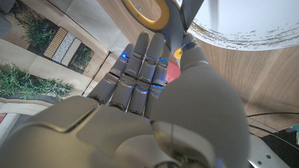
Question: Depth reading at the white plate located at column 263, row 23?
Answer: 16.3 centimetres

Question: Based on this photo, what's the distance between the white plate located at column 263, row 23 and point column 45, row 13?
Answer: 63.9 centimetres

Question: I need to know which is nearer the camera, point column 91, row 22 or point column 257, row 72.
Answer: Point column 257, row 72

Question: how far is it point column 113, row 21 to point column 72, row 24
Answer: 19.6 centimetres

Question: Point column 170, row 78 or point column 242, row 30, farther from camera?
Answer: Point column 170, row 78

Question: Taking depth into account, what's the distance between point column 170, row 78 and point column 242, row 30?
Answer: 34.3 centimetres

